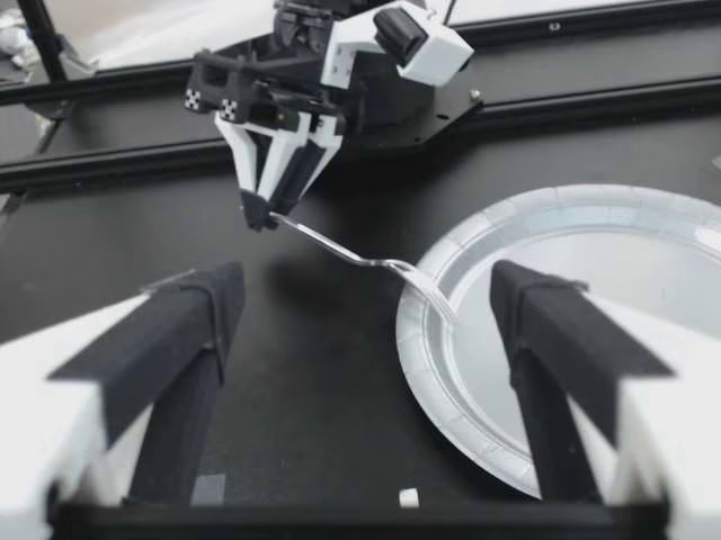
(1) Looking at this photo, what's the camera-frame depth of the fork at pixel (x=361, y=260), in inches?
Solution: 19.5
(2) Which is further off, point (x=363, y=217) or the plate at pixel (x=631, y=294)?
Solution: point (x=363, y=217)
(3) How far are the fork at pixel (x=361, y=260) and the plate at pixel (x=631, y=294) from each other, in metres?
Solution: 0.176
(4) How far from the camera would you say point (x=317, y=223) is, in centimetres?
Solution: 54.0
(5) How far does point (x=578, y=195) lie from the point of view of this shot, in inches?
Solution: 19.9
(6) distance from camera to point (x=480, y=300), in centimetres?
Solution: 45.5
